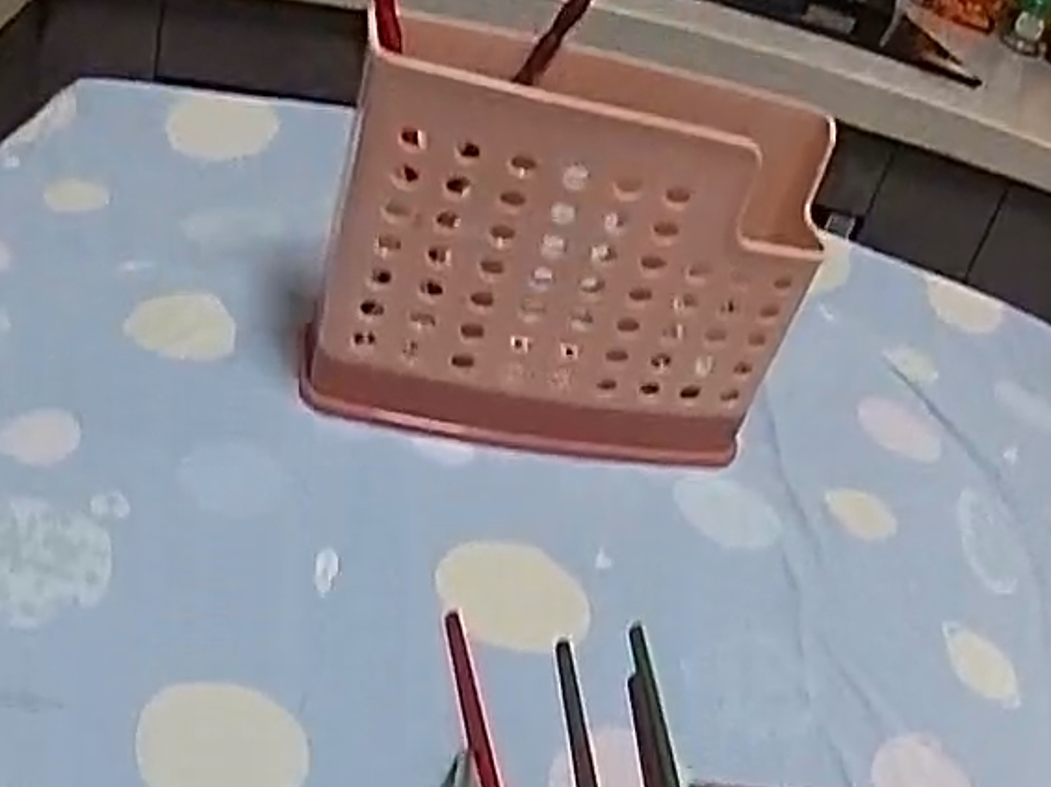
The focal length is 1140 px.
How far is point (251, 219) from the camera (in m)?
0.525
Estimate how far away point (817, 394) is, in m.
0.539
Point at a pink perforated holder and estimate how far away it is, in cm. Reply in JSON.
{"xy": [580, 268], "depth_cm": 39.9}
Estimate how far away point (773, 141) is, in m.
0.428
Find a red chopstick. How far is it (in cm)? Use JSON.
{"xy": [385, 8], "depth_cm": 37.6}
